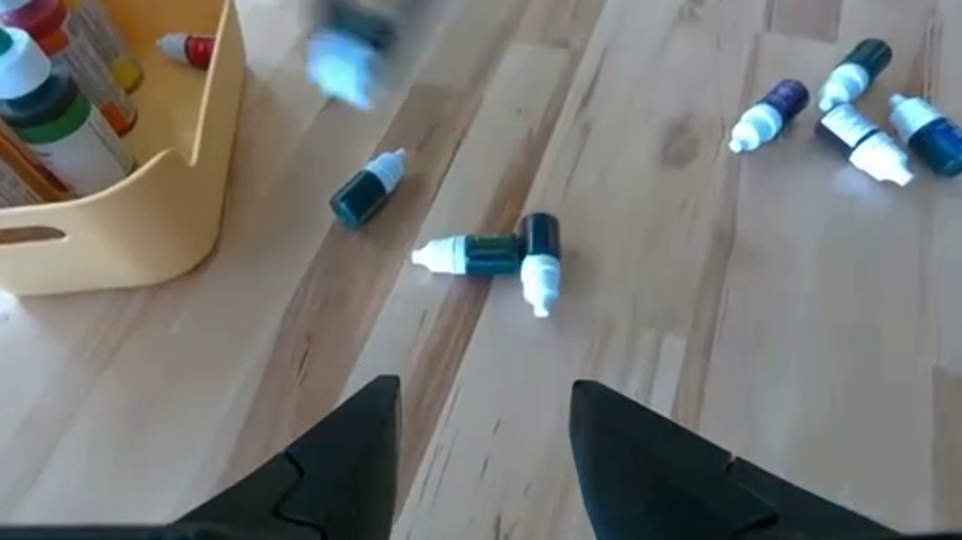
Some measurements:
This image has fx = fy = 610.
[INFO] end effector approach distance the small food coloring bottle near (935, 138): 196 mm
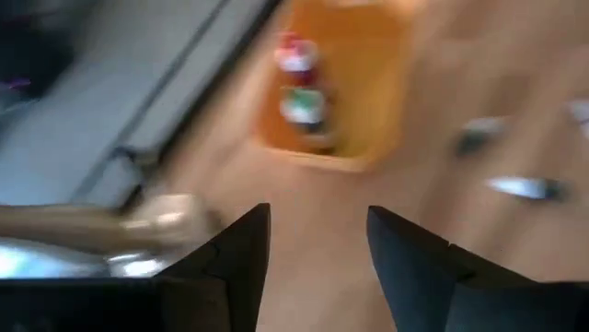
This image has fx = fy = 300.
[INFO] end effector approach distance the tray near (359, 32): 319 mm
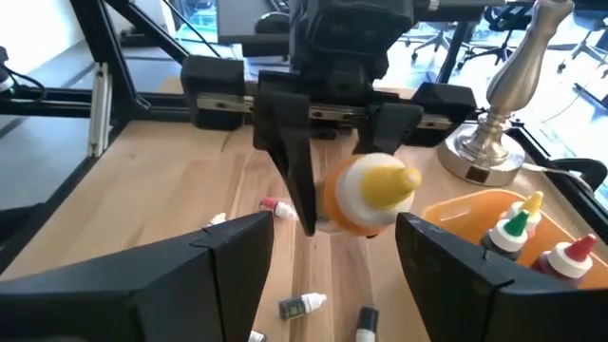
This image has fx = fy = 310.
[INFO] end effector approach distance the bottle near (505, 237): 147 mm
